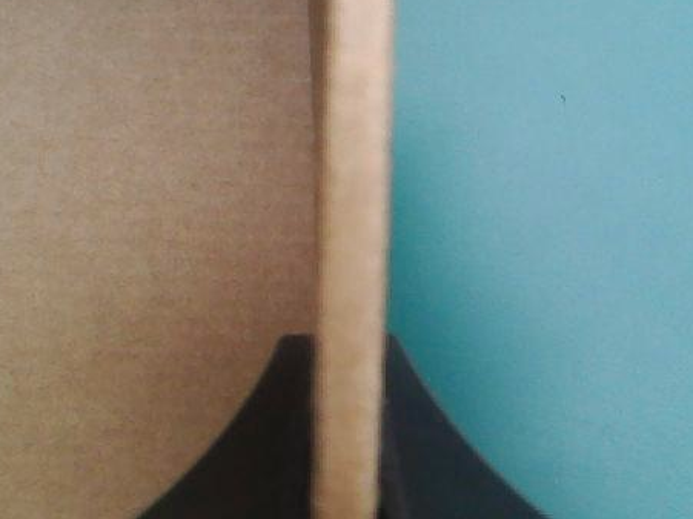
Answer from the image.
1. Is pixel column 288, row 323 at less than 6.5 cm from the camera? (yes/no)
No
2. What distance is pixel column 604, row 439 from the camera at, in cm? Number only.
30
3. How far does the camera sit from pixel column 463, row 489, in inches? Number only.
3
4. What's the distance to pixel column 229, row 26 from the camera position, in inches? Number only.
6
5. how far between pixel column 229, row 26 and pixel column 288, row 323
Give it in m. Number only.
0.06
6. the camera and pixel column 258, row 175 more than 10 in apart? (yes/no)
No
